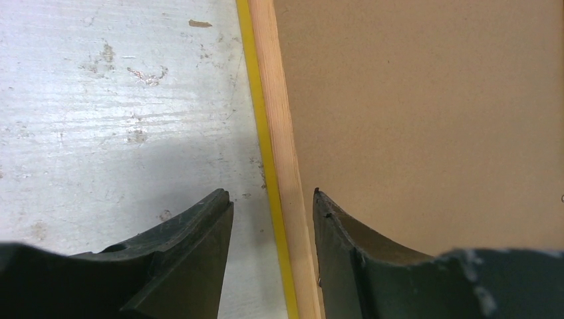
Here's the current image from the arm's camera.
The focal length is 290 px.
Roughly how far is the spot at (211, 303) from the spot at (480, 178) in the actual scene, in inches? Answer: The distance is about 10.0 in.
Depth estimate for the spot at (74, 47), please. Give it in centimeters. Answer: About 14.0 cm.
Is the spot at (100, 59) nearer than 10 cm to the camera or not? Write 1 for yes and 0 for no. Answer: 0
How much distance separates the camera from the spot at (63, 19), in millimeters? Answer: Looks like 138 mm.
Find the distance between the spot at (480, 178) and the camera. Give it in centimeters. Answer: Somewhere near 25.3 cm.
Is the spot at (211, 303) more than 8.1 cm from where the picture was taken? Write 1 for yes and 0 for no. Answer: 1
